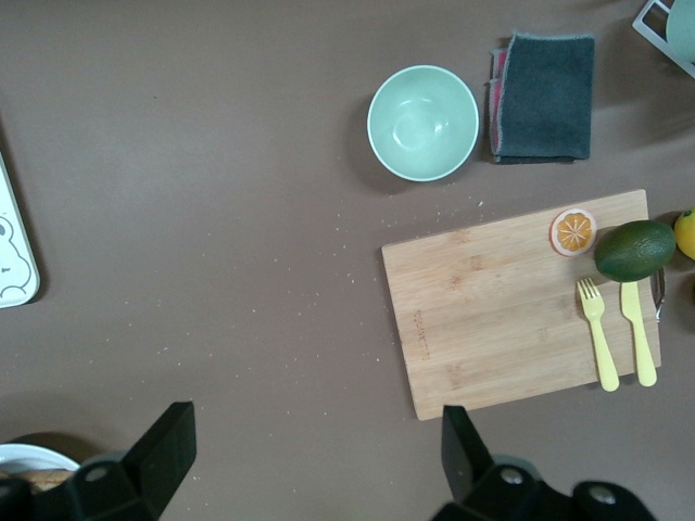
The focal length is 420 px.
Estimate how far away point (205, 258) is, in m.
0.522
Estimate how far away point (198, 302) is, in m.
0.531
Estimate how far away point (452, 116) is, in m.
0.470
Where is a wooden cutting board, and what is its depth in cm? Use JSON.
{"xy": [493, 326], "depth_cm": 53.1}
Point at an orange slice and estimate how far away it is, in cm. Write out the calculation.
Pixel: (572, 230)
Endpoints: (573, 208), (573, 255)
Apparent size = 255 − 208 = 47 px
Physical size ≈ 5.7 cm
Distance from the camera = focal length × physical size / apparent size = 420 × 5.7 / 47 = 50.9 cm
